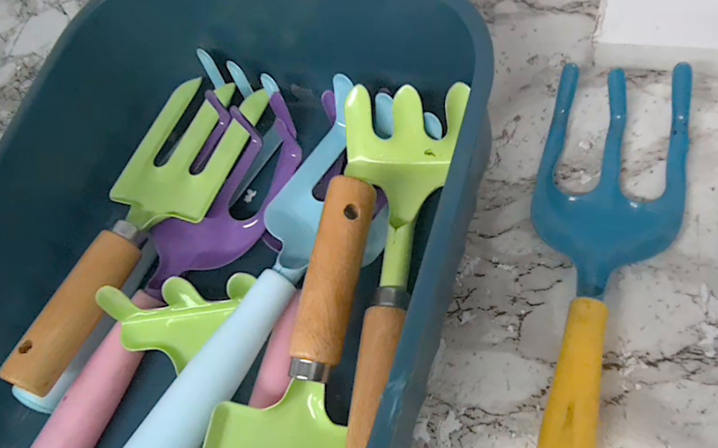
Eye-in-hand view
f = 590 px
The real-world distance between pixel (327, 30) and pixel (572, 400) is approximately 21 centimetres.
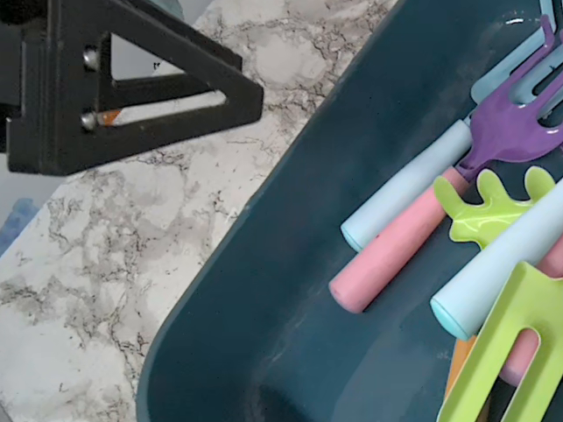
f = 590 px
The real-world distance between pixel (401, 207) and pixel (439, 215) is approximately 3 centimetres.
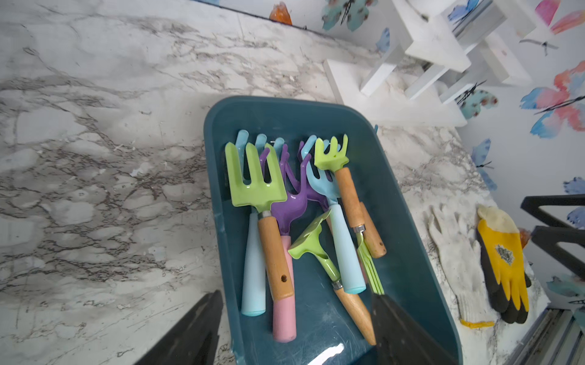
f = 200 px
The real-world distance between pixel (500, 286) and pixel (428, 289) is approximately 27 centimetres.
